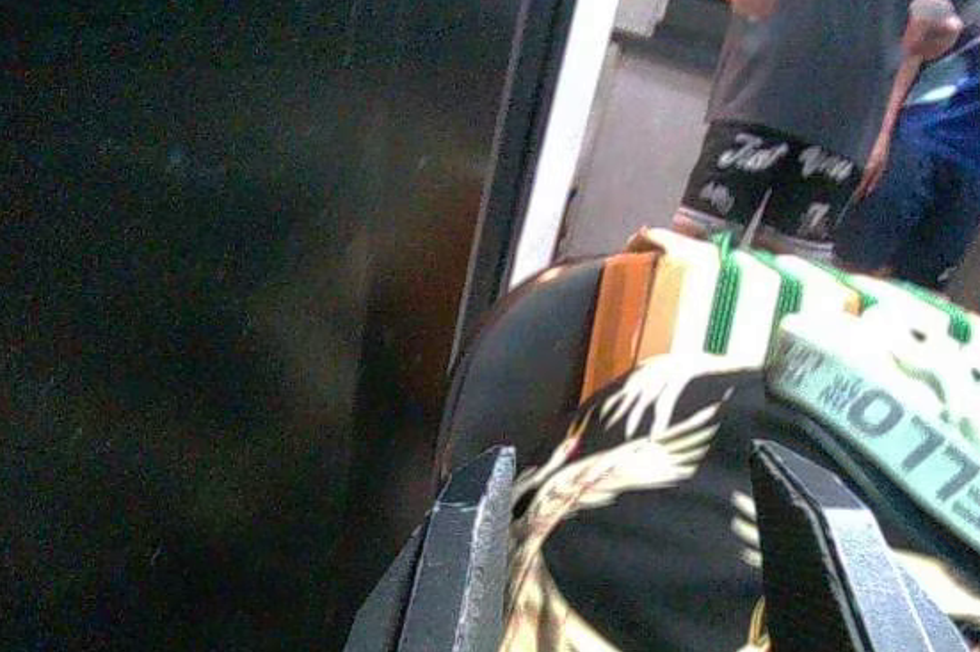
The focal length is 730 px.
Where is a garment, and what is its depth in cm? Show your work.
Position in the image: (753, 167)
Edges: (696, 165), (836, 217)
Apparent size = sqrt((836 - 696)^2 + (217 - 165)^2) = 149 px
Real size: about 25.4 cm
Distance = focal length * real size / apparent size = 730 * 25.4 / 149 = 124.4 cm
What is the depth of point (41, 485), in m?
0.14
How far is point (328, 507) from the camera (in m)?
0.28
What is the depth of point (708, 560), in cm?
26.3
